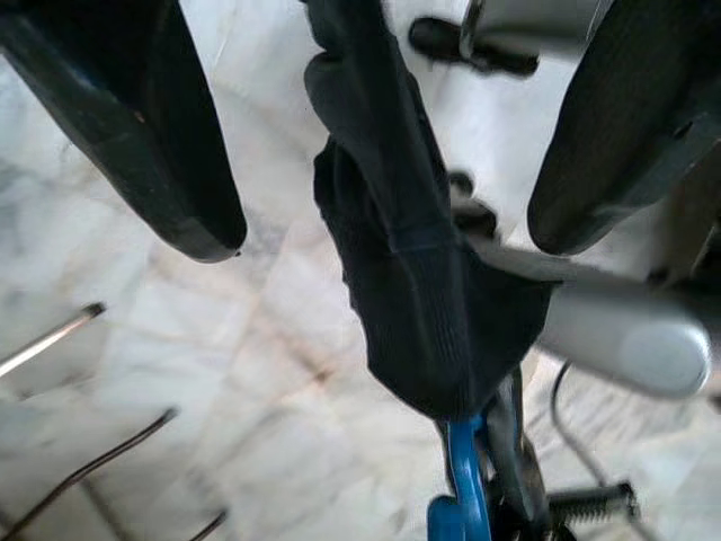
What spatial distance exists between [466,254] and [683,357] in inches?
11.08

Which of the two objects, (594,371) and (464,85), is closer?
(594,371)

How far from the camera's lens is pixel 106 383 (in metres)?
1.06

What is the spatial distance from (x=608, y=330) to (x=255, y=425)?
1023mm

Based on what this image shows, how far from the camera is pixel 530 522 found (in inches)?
9.84

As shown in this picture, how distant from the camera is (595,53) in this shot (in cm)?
7.6

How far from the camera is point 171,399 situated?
3.656 ft

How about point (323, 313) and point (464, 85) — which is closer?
point (464, 85)

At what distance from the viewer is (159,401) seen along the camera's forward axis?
43.69 inches

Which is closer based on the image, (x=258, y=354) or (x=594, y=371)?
(x=594, y=371)

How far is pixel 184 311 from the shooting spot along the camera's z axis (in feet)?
3.31

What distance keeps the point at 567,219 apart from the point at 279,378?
110.5cm

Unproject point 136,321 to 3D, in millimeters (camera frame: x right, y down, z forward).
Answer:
(-500, 98, 1008)

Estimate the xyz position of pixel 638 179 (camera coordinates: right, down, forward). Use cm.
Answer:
(4.4, -1.6, 7.2)

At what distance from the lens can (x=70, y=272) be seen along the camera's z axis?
0.95 m

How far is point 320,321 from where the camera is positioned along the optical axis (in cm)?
107.0

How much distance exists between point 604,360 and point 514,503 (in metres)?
0.17
